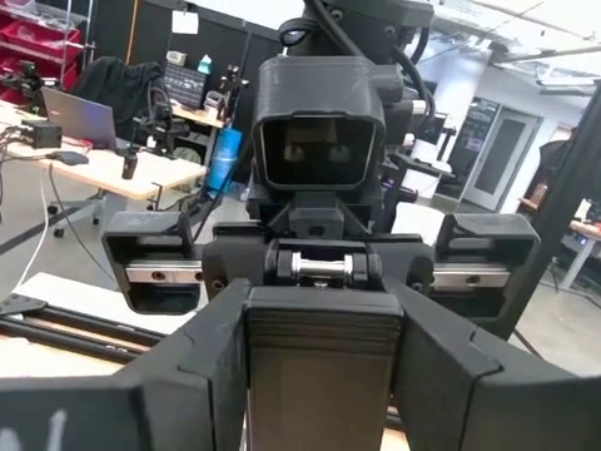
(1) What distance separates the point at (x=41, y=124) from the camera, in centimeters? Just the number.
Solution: 169
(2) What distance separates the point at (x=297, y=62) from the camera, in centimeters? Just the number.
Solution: 15
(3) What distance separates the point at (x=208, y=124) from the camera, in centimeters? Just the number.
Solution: 431
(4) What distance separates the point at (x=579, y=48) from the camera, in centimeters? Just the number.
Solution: 455
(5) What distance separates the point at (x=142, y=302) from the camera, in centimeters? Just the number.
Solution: 19
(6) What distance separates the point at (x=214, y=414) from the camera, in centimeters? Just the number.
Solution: 6
